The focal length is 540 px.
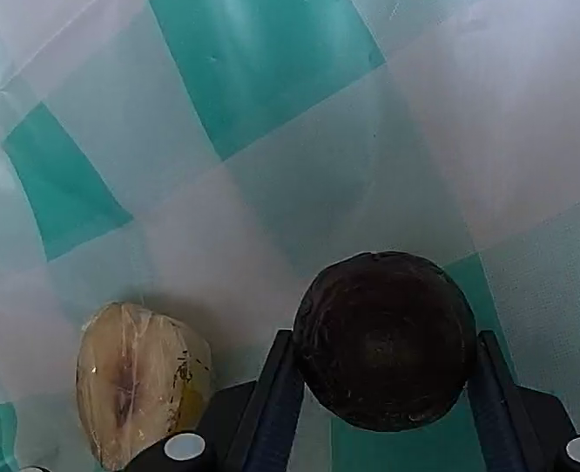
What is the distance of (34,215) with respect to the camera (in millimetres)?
215

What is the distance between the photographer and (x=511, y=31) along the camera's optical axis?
11.9 centimetres

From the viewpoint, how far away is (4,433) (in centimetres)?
22.8

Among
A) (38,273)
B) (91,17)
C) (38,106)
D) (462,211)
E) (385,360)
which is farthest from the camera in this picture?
(38,273)

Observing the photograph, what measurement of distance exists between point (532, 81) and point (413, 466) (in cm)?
10.3

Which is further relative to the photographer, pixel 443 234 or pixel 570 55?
pixel 443 234

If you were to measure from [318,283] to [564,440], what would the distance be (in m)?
0.062

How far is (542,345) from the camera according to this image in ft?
0.386

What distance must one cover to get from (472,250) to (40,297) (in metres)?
0.186

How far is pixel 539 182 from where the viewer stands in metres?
0.120

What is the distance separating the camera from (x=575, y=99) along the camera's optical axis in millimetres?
112

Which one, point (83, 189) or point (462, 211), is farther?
point (83, 189)

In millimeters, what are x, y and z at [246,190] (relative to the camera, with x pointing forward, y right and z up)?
(164, -14, 14)

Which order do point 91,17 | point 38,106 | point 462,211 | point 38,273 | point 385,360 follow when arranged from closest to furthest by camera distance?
point 385,360, point 462,211, point 91,17, point 38,106, point 38,273

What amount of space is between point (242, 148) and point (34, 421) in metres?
0.170

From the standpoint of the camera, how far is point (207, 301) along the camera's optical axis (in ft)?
0.606

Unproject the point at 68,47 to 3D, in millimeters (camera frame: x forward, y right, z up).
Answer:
(165, -78, 62)

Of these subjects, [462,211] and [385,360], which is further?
[462,211]

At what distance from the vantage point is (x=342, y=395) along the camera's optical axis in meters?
0.113

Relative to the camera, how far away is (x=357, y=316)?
0.363 feet

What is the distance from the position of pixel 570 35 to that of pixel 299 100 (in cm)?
7.6

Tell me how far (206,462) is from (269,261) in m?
0.096

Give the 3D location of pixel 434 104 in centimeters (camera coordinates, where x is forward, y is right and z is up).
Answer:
(13.4, 3.7, 3.4)
